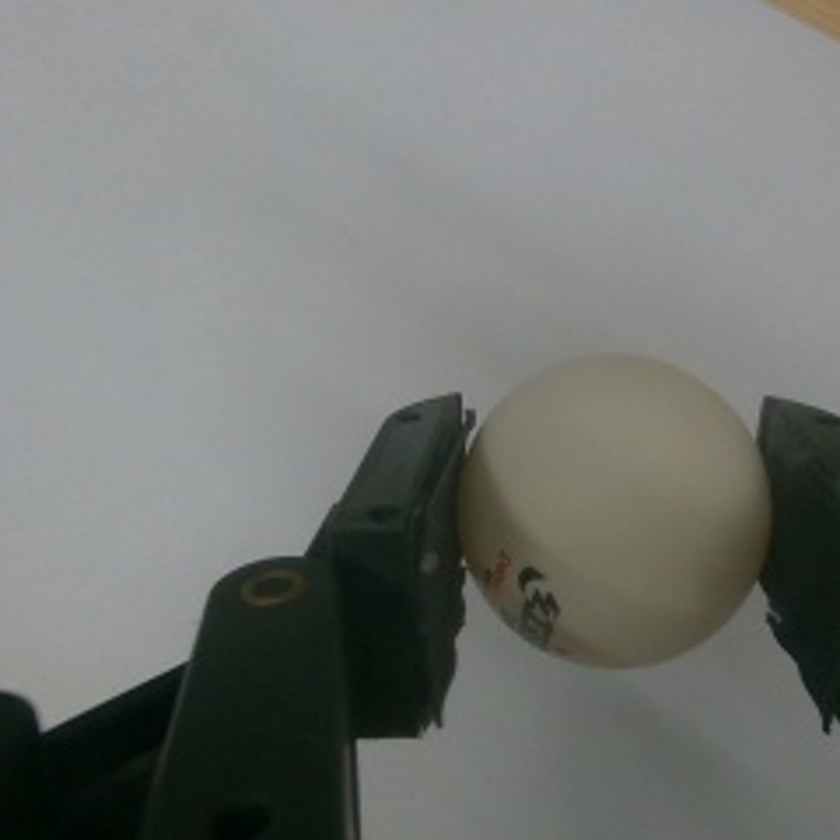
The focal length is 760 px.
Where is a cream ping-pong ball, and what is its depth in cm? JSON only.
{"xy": [603, 558], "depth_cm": 7.9}
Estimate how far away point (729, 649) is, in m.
0.17
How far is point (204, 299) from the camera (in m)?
0.20
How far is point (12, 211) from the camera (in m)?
0.20
